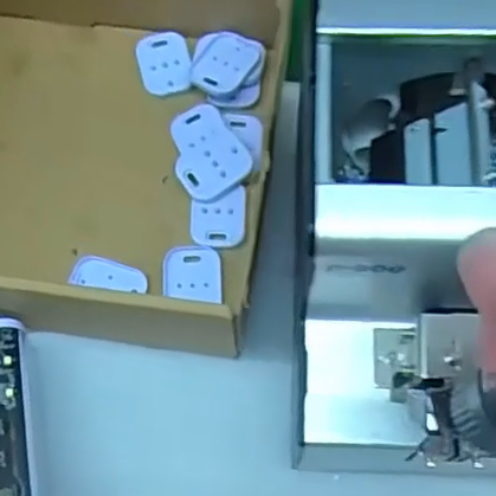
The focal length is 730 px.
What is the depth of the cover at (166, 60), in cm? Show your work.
Endpoints: (163, 31), (163, 96)
Actual size ≈ 3.7 cm
Apparent size = 96 − 31 = 65 px
Distance = focal length × actual size / apparent size = 730 × 3.7 / 65 = 41.6 cm
